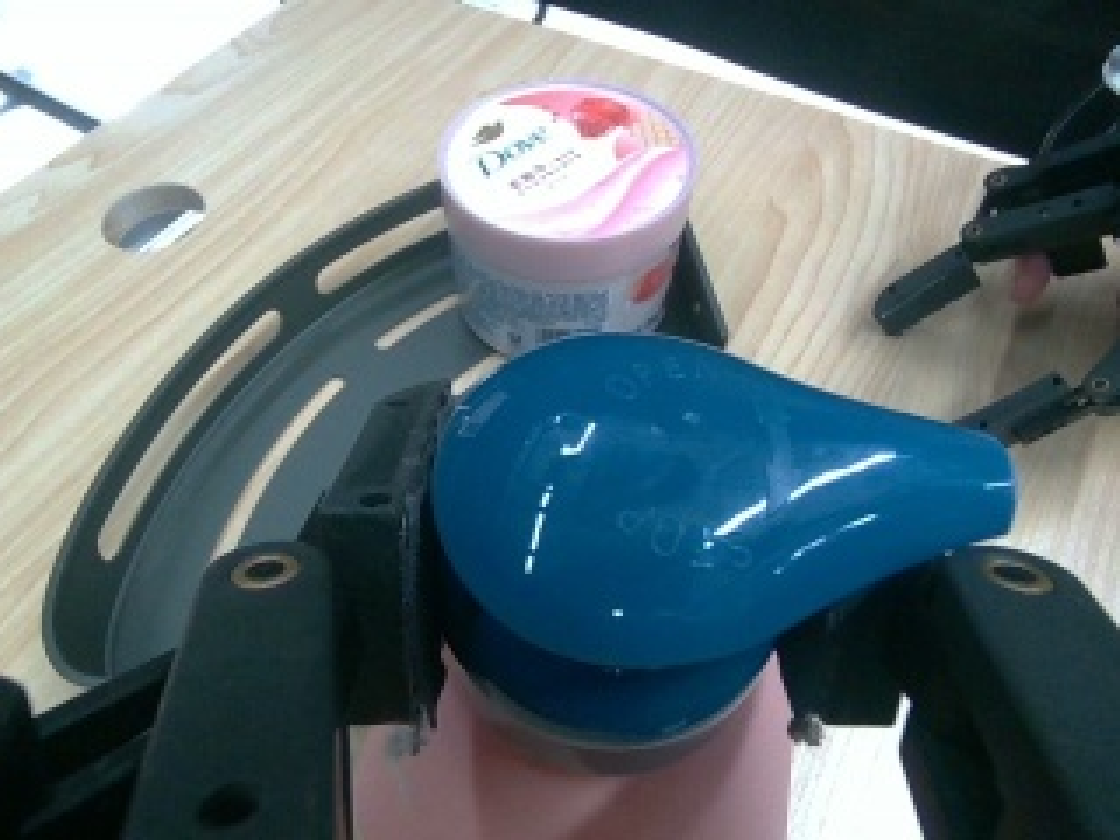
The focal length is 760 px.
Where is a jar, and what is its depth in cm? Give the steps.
Location: (572, 218)
Edge pixels: (450, 229), (692, 191)
Span in pixels = sqrt((692 - 450)^2 + (229 - 191)^2) = 245 px
Actual span: about 8.8 cm
Depth = focal length * actual span / span in pixels = 760 * 8.8 / 245 = 27.3 cm
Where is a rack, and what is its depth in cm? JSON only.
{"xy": [159, 526], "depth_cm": 27.4}
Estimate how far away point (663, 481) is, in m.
0.07
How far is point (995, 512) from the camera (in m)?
0.07
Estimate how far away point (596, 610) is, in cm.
7.1
